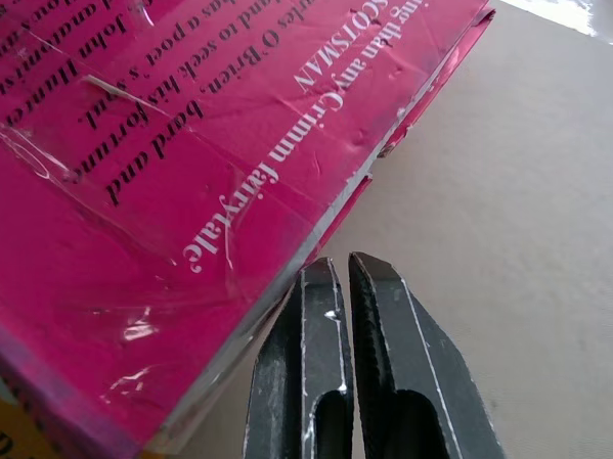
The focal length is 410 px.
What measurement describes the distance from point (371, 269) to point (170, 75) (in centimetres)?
6.4

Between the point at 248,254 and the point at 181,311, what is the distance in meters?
0.016

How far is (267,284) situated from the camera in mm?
78

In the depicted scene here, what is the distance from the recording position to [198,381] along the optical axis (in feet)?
0.231

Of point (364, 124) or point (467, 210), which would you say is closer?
point (364, 124)

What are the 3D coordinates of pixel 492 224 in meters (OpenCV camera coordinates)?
(0.065, -0.002, 0.141)

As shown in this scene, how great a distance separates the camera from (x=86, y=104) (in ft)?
0.283

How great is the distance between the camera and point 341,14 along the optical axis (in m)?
0.106

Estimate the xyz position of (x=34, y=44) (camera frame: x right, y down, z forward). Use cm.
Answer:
(-6.2, -4.2, 9.0)

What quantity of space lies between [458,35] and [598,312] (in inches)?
3.85

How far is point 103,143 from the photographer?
8.4 cm

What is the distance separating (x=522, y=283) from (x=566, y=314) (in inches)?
0.63

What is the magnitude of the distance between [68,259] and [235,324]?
3.3 centimetres

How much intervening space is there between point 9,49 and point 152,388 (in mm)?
82

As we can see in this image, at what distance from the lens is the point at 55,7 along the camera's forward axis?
9.4 centimetres

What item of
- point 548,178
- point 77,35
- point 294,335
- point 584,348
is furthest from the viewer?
point 548,178

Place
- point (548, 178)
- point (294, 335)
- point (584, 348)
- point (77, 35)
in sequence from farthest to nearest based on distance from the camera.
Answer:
point (548, 178) > point (584, 348) > point (77, 35) > point (294, 335)

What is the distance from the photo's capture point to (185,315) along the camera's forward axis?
0.073 m

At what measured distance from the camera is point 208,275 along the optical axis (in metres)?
0.076

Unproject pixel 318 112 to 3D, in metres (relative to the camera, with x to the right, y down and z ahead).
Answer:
(0.003, -0.027, 0.093)

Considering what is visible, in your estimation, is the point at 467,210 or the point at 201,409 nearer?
the point at 201,409

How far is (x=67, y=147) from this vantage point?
0.271 feet

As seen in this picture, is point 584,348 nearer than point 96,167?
No
